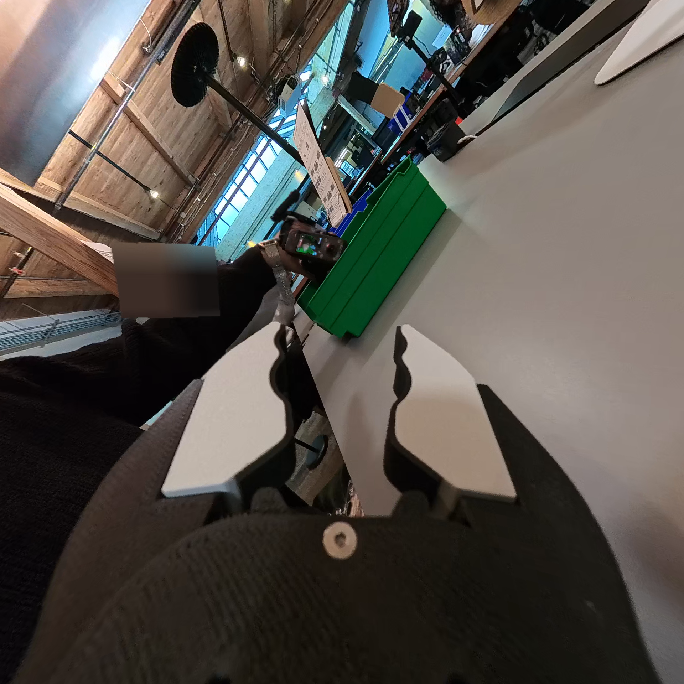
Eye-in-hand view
Work out how far the grey table at pixel [555, 296] is from the camera's viewpoint. (in mm)
196 mm.
What's the depth to the green bin at pixel [373, 259]? (in mm)
456 mm.
The point at [280, 373] — depth? (in mm)
101 mm.
For the point at [459, 205] and the point at [38, 609], whose distance to the camera is larger?
The point at [459, 205].
In terms of depth, which comes first from the camera: the point at [550, 404] or the point at [66, 27]?
The point at [550, 404].
Which is nearer to us in this shot, the point at [640, 144] or the point at [40, 1]?
The point at [640, 144].
